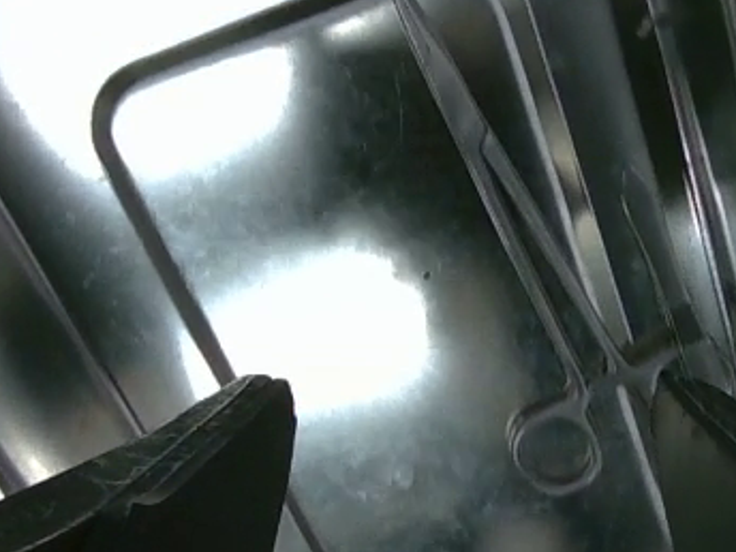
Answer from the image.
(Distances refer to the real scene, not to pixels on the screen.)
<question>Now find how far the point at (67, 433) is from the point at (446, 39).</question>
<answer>116 millimetres</answer>
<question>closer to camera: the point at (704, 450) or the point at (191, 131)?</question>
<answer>the point at (704, 450)</answer>
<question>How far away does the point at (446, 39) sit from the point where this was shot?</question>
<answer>171 millimetres</answer>
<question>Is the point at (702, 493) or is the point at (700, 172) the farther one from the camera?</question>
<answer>the point at (700, 172)</answer>
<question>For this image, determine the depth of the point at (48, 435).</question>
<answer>183 millimetres</answer>
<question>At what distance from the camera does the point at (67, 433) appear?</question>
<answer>190 millimetres</answer>
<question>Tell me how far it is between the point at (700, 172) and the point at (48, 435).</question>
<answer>149 millimetres</answer>
